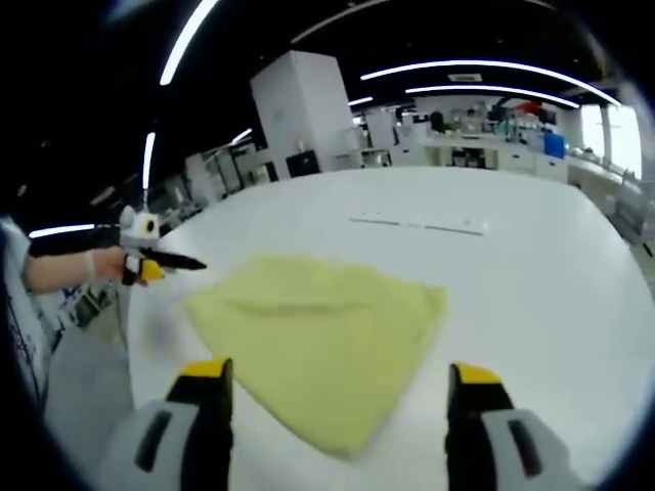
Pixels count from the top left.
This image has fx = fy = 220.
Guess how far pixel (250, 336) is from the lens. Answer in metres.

0.241

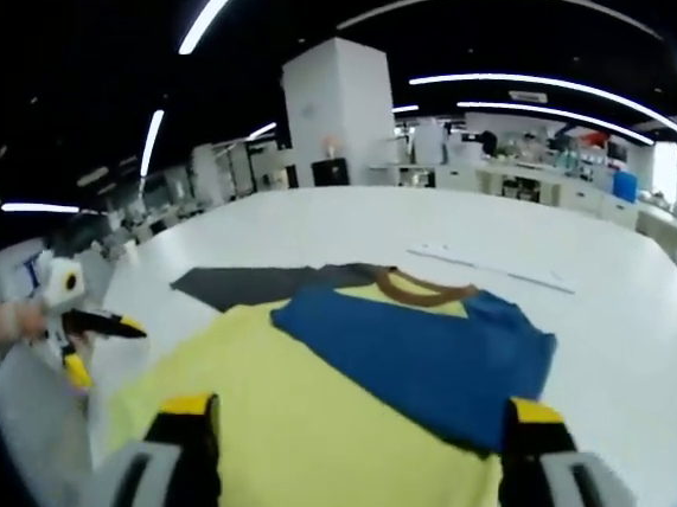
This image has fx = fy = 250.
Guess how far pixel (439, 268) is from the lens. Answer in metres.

0.357

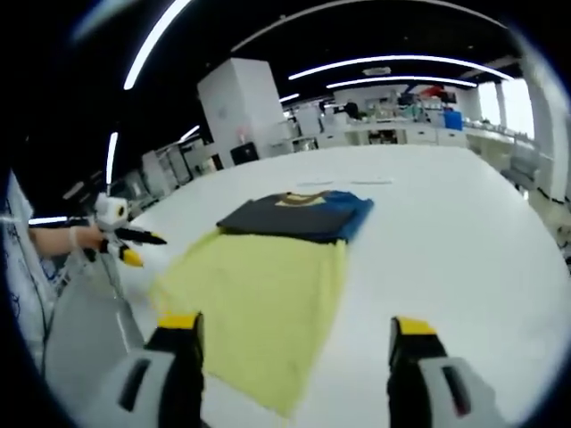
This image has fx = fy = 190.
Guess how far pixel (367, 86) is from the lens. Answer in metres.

4.403

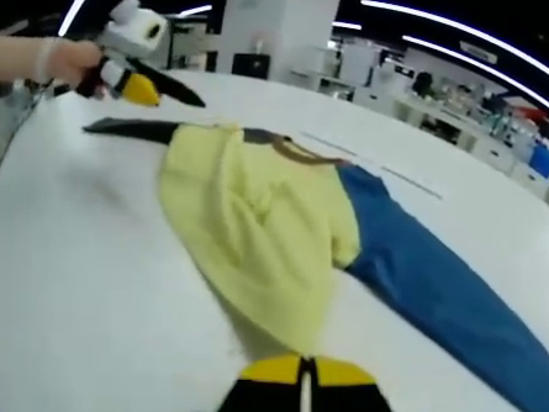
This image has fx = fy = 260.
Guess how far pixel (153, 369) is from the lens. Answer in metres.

0.115

